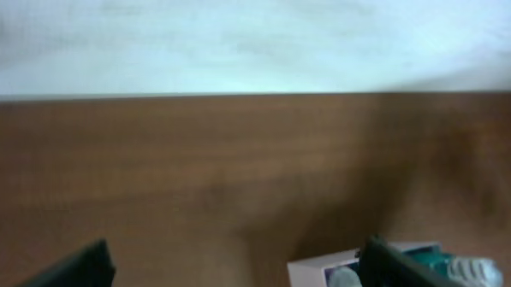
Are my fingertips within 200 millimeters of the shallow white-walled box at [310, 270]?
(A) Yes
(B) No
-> (B) No
